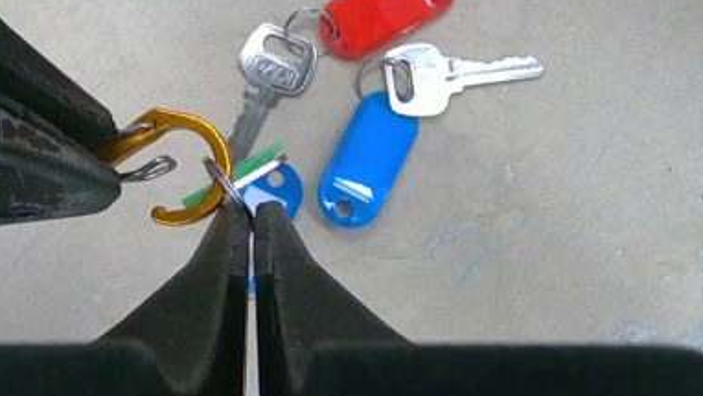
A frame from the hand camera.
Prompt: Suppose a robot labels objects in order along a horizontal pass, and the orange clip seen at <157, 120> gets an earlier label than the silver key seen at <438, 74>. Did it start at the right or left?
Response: Left.

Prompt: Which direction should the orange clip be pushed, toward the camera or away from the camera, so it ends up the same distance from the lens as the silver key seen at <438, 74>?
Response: Away from the camera.

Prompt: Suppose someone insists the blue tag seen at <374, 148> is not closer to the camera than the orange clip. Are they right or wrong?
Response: Right.

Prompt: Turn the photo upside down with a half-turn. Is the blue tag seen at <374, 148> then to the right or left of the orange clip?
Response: Left.

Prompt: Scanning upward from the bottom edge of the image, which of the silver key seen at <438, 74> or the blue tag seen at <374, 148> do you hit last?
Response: The silver key.

